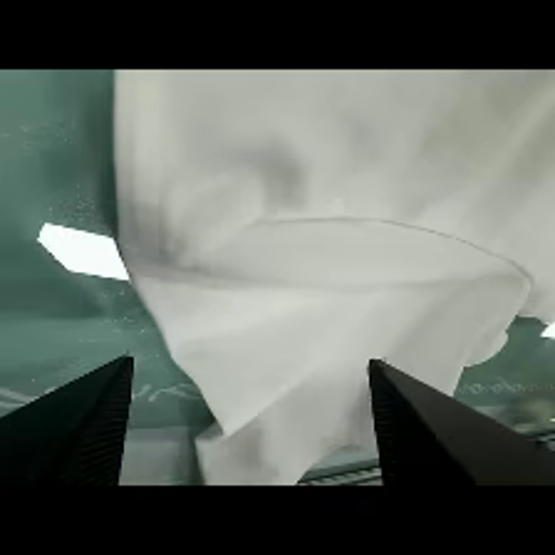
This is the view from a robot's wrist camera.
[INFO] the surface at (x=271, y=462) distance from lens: 30.1 centimeters
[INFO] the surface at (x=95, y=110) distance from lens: 13.4 centimeters
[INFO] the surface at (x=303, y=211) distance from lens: 19.3 centimeters
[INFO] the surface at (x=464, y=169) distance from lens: 22.4 centimeters
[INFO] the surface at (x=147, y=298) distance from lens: 18.1 centimeters
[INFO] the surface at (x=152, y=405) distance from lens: 21.8 centimeters
